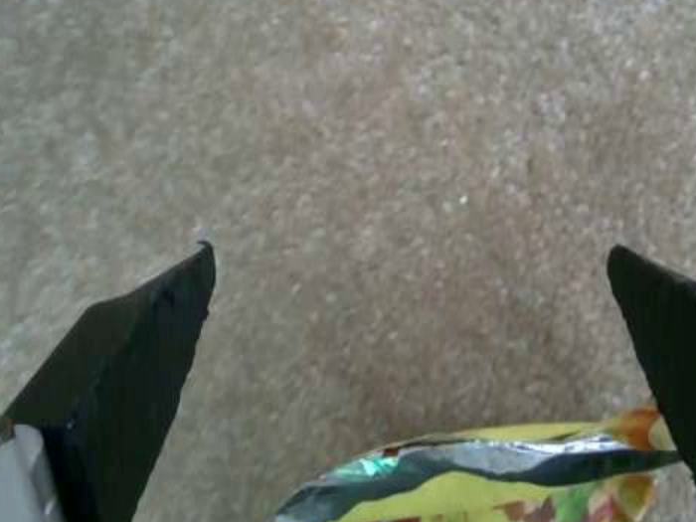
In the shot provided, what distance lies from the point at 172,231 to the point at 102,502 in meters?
0.129

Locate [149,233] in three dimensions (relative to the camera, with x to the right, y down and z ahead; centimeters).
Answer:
(-8.0, -0.8, 19.9)

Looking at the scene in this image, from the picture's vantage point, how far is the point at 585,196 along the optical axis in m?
0.171

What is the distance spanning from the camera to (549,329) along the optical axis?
16.7cm

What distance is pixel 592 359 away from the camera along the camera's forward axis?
0.163 metres

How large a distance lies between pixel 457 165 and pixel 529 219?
0.099 feet

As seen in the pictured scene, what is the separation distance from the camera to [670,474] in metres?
0.153

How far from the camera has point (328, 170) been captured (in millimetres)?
190

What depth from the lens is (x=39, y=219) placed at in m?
0.209

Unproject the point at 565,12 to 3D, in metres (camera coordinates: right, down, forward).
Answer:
(0.083, -0.071, 0.181)

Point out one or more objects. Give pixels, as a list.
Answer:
- yellow wrapper (483, 506)

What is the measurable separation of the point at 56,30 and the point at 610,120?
233 mm

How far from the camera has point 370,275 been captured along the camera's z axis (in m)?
0.181

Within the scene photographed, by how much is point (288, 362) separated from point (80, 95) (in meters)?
0.127

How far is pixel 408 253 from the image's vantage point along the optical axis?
0.180 m

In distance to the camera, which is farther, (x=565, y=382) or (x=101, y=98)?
(x=101, y=98)
